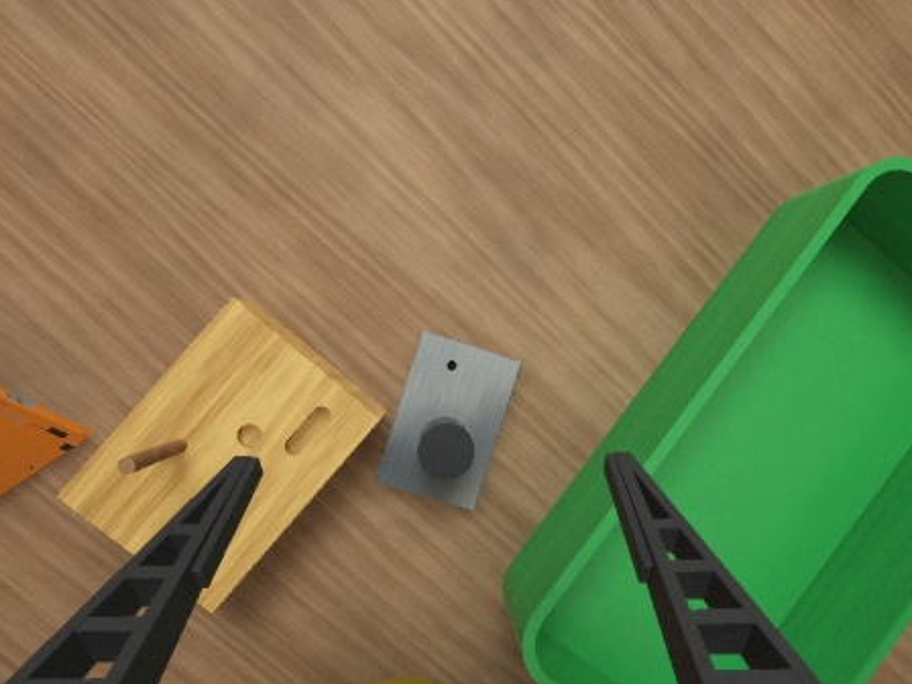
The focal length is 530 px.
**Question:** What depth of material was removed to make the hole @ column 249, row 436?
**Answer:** 0.5 cm

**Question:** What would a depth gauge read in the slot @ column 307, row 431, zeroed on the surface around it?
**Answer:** 0.5 cm

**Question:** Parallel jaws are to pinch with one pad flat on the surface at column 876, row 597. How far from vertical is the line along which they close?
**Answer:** 90 degrees

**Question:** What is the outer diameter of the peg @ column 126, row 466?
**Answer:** 0.5 cm

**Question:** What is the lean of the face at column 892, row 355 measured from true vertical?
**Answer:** 90 degrees

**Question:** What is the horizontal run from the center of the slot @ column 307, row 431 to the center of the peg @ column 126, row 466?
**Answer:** 4.8 cm

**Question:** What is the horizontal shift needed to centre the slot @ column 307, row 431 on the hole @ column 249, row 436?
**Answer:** 2.2 cm

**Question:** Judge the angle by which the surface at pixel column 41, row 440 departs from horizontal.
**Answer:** 49 degrees

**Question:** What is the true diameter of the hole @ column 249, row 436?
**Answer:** 1.0 cm

